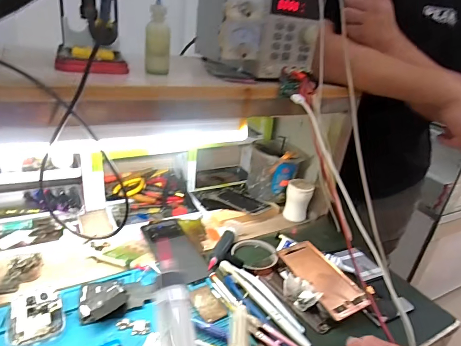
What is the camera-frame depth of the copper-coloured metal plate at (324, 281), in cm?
54.7
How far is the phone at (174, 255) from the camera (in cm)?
58.0
